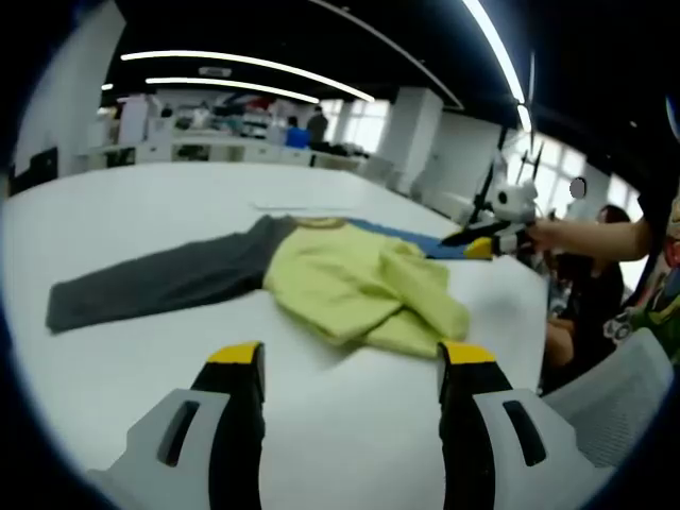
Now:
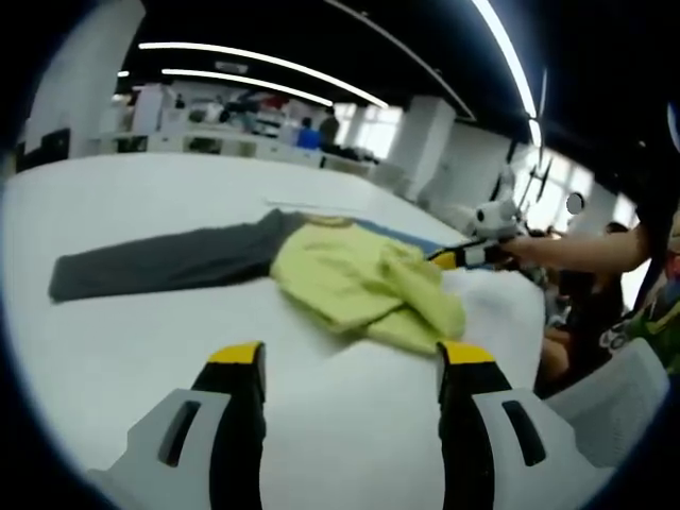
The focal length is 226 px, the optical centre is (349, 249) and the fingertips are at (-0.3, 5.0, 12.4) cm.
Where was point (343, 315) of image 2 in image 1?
[341, 324]
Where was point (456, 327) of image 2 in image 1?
[459, 327]
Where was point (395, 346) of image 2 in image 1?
[396, 352]
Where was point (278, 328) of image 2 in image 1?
[275, 342]
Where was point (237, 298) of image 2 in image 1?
[231, 313]
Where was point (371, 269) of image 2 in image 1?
[368, 271]
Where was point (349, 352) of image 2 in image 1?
[348, 362]
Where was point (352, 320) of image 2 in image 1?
[350, 329]
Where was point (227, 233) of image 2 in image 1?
[218, 244]
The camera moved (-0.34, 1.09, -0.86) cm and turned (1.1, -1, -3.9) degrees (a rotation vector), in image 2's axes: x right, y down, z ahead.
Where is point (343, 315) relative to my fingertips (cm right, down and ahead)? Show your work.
Match in image 1: (341, 324)
Lens distortion: too large to triangulate
Depth by eye ≈ 21.6 cm
Right of the camera ≈ -0.6 cm
Down from the camera ≈ 6.5 cm
From the fingertips = (right, down, depth) − fingertips = (-0.6, 6.5, 21.6) − (-0.3, 5.0, 12.4) = (-0.3, 1.5, 9.2) cm
Between the fingers? no
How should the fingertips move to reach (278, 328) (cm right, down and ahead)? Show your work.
Match in image 1: (275, 342)
Lens distortion: too large to triangulate
Depth by eye ≈ 19.2 cm
Right of the camera ≈ -6.5 cm
Down from the camera ≈ 7.3 cm
From the fingertips = (right, down, depth) − fingertips = (-6.5, 7.3, 19.2) − (-0.3, 5.0, 12.4) = (-6.2, 2.3, 6.8) cm
Between the fingers? no
